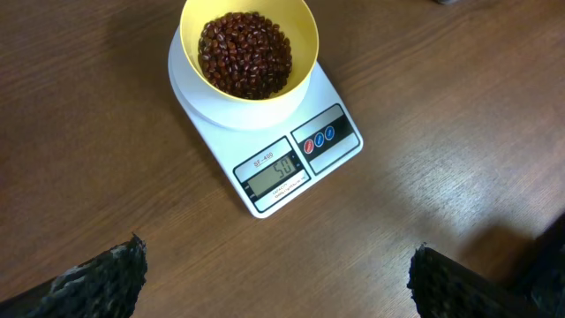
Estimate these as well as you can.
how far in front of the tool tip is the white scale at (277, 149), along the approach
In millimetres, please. That'd be 208mm.
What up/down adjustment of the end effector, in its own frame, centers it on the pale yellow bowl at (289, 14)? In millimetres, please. It's 76mm up.
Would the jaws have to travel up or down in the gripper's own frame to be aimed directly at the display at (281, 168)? It's down in the gripper's frame.
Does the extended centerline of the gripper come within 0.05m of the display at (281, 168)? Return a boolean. false
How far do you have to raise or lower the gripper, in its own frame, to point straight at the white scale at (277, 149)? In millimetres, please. Move the gripper 53mm down.
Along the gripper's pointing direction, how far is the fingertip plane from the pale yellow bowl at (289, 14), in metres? About 0.241m along the axis.
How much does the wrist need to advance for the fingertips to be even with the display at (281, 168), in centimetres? 20.0cm forward.
